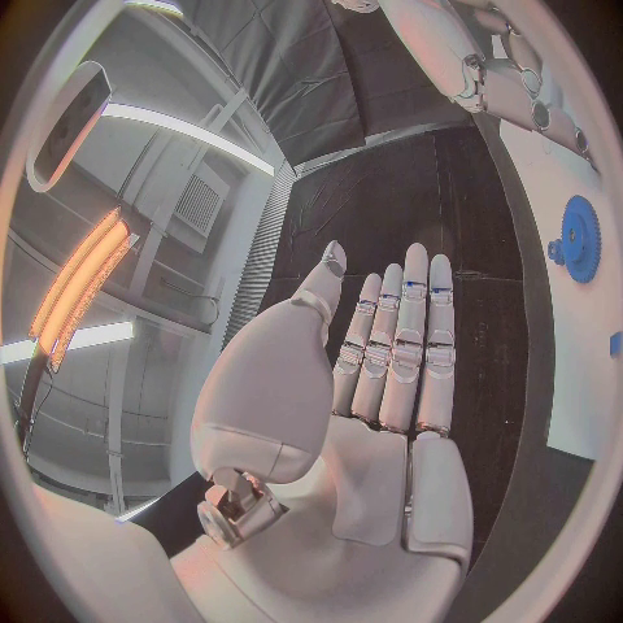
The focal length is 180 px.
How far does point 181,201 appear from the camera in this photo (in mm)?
1612

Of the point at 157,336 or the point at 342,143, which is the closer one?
the point at 342,143

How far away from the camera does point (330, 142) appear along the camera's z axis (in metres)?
1.039

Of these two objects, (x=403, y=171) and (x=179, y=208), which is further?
(x=179, y=208)

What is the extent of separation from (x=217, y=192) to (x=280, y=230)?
139.6 cm

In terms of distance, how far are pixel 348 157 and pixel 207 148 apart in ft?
5.942

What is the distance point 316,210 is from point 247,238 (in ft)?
3.181

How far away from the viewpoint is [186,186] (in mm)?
1598

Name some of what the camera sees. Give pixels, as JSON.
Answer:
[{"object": "blue gear", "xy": [580, 238]}]

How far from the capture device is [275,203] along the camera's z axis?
1.565 meters

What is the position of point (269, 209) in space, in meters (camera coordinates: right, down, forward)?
(-0.443, -0.844, 1.622)

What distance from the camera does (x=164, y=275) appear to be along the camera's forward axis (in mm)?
1641

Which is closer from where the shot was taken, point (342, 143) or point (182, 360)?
point (342, 143)

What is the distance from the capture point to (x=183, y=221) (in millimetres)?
1698

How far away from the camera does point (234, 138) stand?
6.097ft

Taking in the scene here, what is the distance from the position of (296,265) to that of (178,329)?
167.5 cm

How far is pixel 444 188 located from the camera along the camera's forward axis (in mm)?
631

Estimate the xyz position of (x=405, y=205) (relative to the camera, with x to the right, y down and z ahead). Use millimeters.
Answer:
(464, -437, 750)
